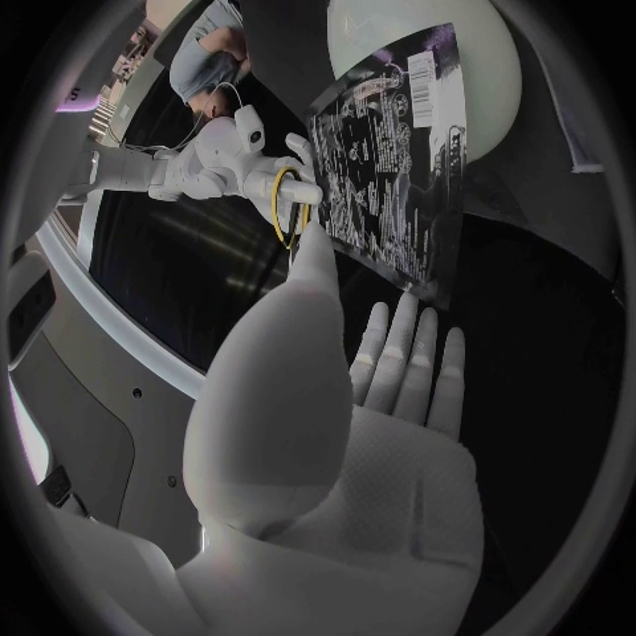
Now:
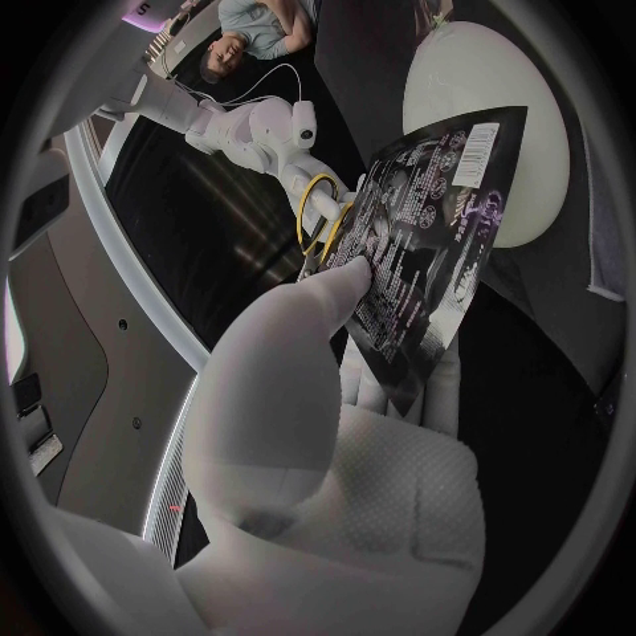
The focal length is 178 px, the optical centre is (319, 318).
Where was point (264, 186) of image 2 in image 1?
[237, 208]
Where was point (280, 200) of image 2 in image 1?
[254, 215]
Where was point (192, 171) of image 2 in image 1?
[167, 223]
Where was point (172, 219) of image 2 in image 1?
[160, 276]
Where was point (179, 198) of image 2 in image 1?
[161, 253]
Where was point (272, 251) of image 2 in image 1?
[261, 268]
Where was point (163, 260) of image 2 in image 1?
[161, 318]
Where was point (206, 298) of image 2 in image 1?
[210, 338]
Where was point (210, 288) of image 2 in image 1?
[211, 327]
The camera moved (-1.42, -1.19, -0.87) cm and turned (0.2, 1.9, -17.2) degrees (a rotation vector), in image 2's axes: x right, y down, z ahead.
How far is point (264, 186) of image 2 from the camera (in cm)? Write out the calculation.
Match in image 1: (237, 208)
Lens distortion: too large to triangulate
Depth by eye: about 98.2 cm
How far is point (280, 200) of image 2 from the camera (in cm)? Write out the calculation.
Match in image 1: (254, 215)
Lens distortion: too large to triangulate
Depth by eye: about 102.7 cm
